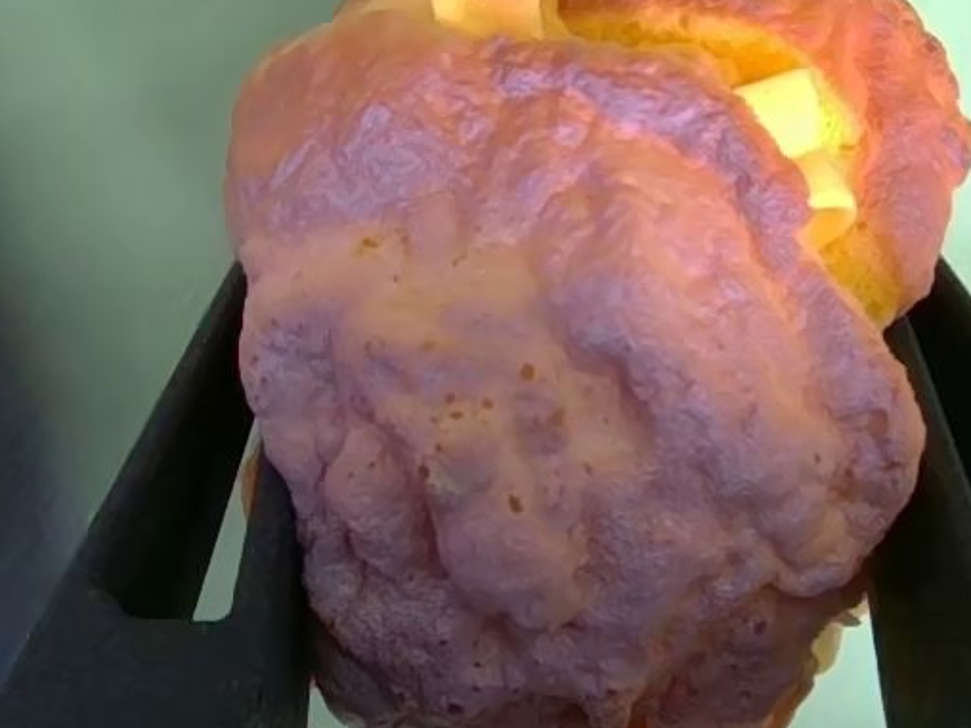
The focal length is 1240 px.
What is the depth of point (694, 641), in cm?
9.3
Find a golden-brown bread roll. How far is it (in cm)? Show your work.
Location: (572, 360)
Opposite edges: (250, 290), (913, 400)
Size in pixels = sqrt((913 - 250)^2 + (400 - 290)^2) = 672 px
Physical size: about 5.0 cm
Depth = focal length * physical size / size in pixels = 1240 * 5.0 / 672 = 9.2 cm
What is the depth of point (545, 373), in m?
0.09
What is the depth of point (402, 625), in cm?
9.4
